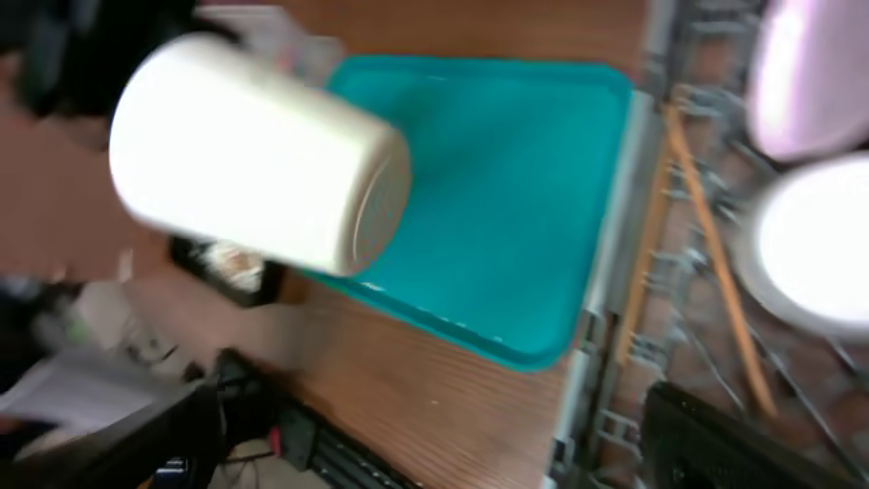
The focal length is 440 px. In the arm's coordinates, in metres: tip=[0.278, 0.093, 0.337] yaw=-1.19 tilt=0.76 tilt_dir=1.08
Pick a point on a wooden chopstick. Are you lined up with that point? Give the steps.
Wooden chopstick: at (671, 113)
Where the gripper would land, going straight down: (635, 326)
Error right in the image ~ 0.038 m
Error up in the image ~ 0.171 m
Image right, in the arm's axes = (cos(yaw), sin(yaw)) = (cos(-1.19), sin(-1.19)) = (0.372, -0.928)
Image up, in the arm's axes = (-sin(yaw), cos(yaw)) = (0.928, 0.372)
Move = error right * image right + error up * image up = 0.038 * (0.372, -0.928) + 0.171 * (0.928, 0.372) = (0.173, 0.028) m
Goal = tip + move = (0.278, 0.093) + (0.173, 0.028) = (0.451, 0.121) m
Distance to move = sqrt(0.173**2 + 0.028**2) = 0.175 m
Lined up (within 0.02 m)? 0.175 >= 0.02, so no
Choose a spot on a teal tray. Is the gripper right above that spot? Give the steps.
Teal tray: at (511, 124)
Where the gripper would land, going straight down: (635, 326)
Error right in the image ~ -0.114 m
Error up in the image ~ 0.207 m
Image right, in the arm's axes = (cos(yaw), sin(yaw)) = (cos(-1.19), sin(-1.19)) = (0.372, -0.928)
Image up, in the arm's axes = (-sin(yaw), cos(yaw)) = (0.928, 0.372)
Move = error right * image right + error up * image up = -0.114 * (0.372, -0.928) + 0.207 * (0.928, 0.372) = (0.150, 0.183) m
Goal = tip + move = (0.278, 0.093) + (0.150, 0.183) = (0.428, 0.276) m
Distance to move = sqrt(0.150**2 + 0.183**2) = 0.237 m
Lined up (within 0.02 m)? 0.237 >= 0.02, so no
